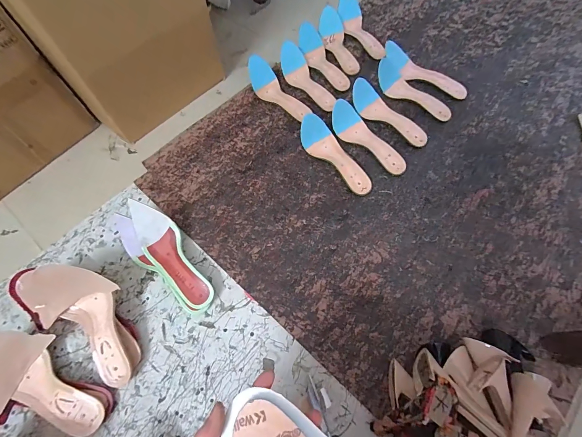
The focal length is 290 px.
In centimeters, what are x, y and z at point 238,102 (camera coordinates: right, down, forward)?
(-13.9, -30.7, 77.1)

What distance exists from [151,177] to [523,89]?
97.9 cm

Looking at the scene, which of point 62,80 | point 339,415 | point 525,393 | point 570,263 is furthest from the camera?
point 62,80

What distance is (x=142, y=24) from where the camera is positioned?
574 millimetres

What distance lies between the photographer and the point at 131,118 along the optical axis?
677 mm

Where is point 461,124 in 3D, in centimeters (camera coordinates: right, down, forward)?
(42.4, -23.4, 72.0)

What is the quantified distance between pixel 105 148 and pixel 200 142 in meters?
0.236

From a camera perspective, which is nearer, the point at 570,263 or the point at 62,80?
the point at 570,263

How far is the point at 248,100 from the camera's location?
77.4 centimetres

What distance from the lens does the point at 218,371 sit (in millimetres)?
494

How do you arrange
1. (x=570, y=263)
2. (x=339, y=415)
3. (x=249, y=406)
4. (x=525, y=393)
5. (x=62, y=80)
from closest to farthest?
(x=249, y=406) < (x=525, y=393) < (x=339, y=415) < (x=570, y=263) < (x=62, y=80)

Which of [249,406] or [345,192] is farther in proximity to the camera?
[345,192]

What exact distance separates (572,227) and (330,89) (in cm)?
62.5

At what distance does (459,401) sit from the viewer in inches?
16.22

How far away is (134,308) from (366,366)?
0.433 meters

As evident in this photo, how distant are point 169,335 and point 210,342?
0.078 m

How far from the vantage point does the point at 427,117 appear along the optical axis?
73.0cm

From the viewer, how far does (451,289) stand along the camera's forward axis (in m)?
0.543

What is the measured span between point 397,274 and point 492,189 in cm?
30.0

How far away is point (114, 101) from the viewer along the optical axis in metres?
0.626

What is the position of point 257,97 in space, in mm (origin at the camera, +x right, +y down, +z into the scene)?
(-90, -323, 772)

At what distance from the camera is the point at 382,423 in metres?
0.434
